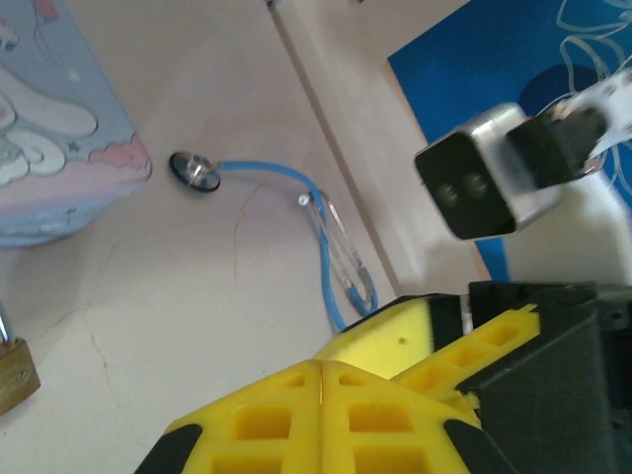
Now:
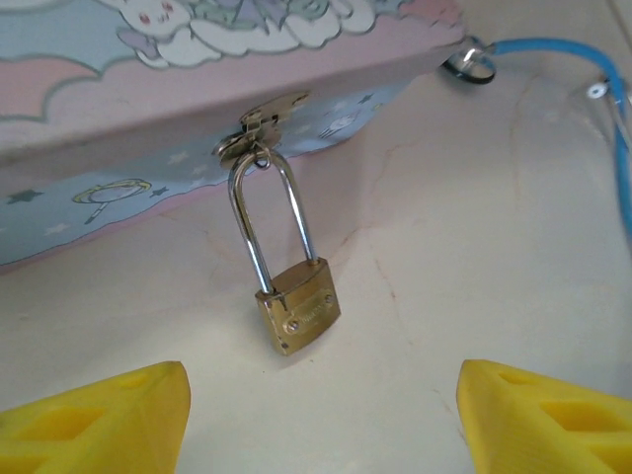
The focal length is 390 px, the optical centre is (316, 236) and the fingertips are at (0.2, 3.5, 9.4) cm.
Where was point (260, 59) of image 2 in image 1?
out of view
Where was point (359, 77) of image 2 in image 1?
[46, 204]
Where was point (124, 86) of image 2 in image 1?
out of view
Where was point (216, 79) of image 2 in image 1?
out of view
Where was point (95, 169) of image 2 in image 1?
out of view
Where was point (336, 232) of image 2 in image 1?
[51, 314]
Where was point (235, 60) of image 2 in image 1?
out of view
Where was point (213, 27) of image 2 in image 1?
out of view
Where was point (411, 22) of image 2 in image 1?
[100, 165]
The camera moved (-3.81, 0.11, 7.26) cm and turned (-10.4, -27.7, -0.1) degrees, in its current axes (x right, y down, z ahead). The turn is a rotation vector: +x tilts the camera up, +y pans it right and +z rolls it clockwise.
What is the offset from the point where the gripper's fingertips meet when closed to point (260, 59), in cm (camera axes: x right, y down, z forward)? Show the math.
In image 1: out of view, so can't triangulate
Estimated depth ≈ 9.1 cm
Right of the camera = (x - centre x) · depth / focal length = (260 - 316) · 9.1 / 390 = -1.3 cm
Down from the camera = (y - centre y) · depth / focal length = (59 - 236) · 9.1 / 390 = -4.1 cm
From the fingertips = (right, down, depth) - fingertips = (-1.3, -4.1, 9.1) - (0.2, 3.5, 9.4) = (-1.5, -7.6, -0.3) cm
Between the fingers? no
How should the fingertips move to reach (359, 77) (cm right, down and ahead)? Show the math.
In image 1: (46, 204)
Lens distortion: small
Corrected for the turn = (46, 204) rotated by (10.4, 27.7, 0.1) degrees = (265, 142)
Parallax in x = 265 - 359 = -94 px
Pixels from centre = 265 - 316 = -51 px
Depth = (focal length · move right - pixels from centre · move ahead) / parallax = (390 · (-3.81) - (-51) · 7.26) / (-94) = (-1485.9 - (-370.26)) / (-94) = -1115.64 / (-94) = 11.9 cm
Right of the camera = (x - centre x) · depth / focal length = (359 - 316) · 11.9 / 390 = 1.3 cm
Down from the camera = (y - centre y) · depth / focal length = (77 - 236) · 11.9 / 390 = -4.9 cm
From the fingertips = (right, down, depth) - fingertips = (1.3, -4.9, 11.9) - (0.2, 3.5, 9.4) = (1.1, -8.4, 2.5) cm
Between the fingers? no
